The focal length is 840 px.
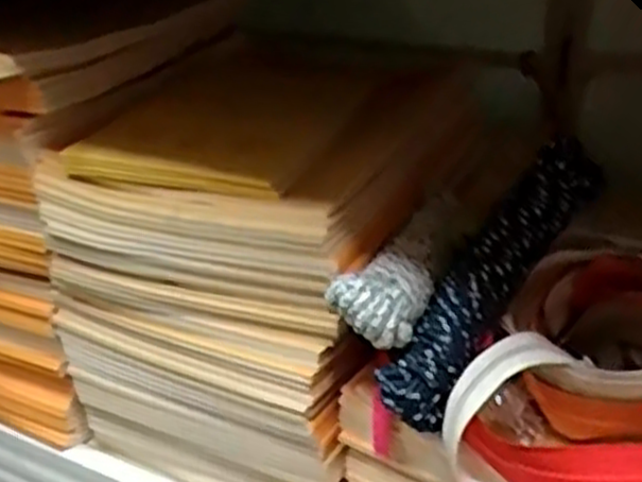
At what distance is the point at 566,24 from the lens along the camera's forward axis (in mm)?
755

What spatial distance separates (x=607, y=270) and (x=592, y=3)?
1.352 ft

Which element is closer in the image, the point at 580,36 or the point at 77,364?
the point at 77,364

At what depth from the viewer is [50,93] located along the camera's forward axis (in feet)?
1.52

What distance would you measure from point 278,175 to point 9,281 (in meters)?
0.21

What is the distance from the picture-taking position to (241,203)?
42.0 cm

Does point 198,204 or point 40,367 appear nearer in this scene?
point 198,204

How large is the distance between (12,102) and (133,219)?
97 millimetres

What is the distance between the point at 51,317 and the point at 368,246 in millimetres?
215

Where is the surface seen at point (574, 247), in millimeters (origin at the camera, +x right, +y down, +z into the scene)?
(124, 3, 413)

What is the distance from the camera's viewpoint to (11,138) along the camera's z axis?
18.27 inches

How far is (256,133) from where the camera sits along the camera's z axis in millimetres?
481

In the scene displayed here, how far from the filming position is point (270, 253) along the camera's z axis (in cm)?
41.1

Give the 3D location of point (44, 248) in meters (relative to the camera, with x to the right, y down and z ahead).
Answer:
(-0.169, 0.005, 0.502)

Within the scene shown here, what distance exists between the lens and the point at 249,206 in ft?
1.37

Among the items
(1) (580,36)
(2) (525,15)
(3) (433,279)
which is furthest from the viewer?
(2) (525,15)

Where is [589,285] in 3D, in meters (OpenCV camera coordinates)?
(0.130, 0.021, 0.411)

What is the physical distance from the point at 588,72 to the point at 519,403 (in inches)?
18.89

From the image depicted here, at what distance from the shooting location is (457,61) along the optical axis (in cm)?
60.7

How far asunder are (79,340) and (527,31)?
1.928 feet

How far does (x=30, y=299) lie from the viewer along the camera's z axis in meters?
0.53

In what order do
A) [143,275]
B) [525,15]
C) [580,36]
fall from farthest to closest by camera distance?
[525,15] → [580,36] → [143,275]

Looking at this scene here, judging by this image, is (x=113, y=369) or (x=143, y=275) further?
(x=113, y=369)
